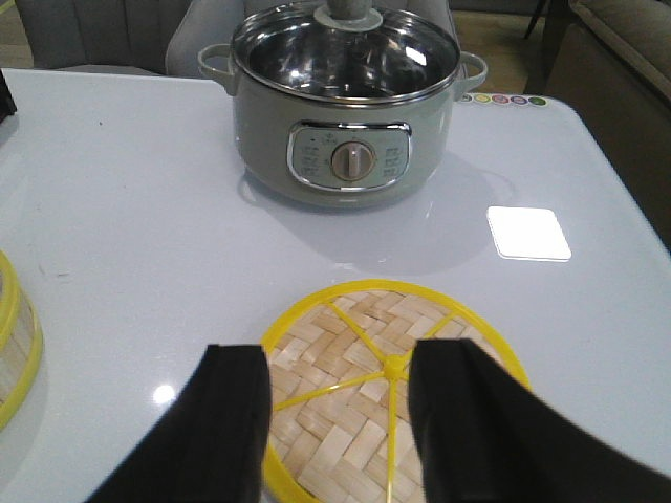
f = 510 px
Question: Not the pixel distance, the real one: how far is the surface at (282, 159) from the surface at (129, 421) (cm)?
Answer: 26.8cm

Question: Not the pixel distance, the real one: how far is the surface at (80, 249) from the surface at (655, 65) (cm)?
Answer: 121.2cm

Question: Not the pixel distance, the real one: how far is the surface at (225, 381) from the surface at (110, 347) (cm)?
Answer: 37.1cm

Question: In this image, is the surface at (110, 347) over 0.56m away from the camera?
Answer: no

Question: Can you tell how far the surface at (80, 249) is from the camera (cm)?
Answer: 50.4cm

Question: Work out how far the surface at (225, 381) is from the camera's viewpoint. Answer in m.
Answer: 0.099m

